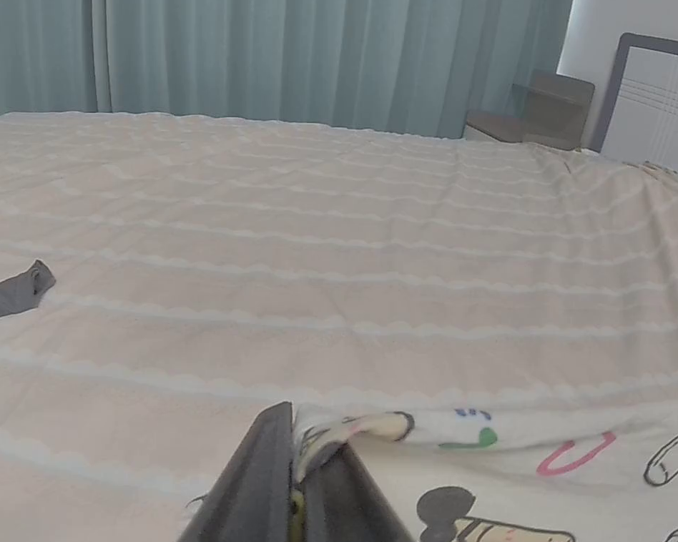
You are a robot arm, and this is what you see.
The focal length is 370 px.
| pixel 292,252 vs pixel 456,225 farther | pixel 456,225 |
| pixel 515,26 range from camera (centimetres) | 120.0 |
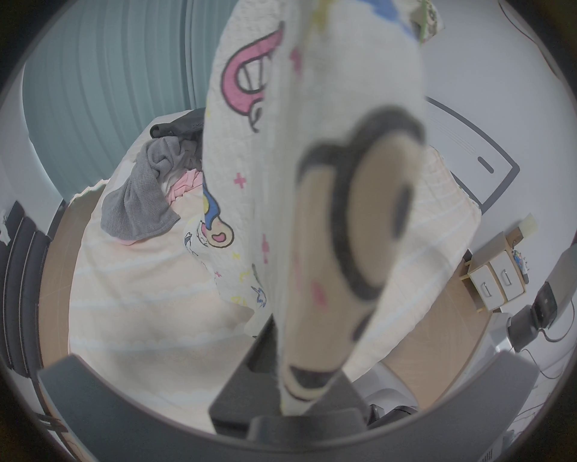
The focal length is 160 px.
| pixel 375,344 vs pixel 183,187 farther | pixel 183,187 |
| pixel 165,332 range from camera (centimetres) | 16.1 |
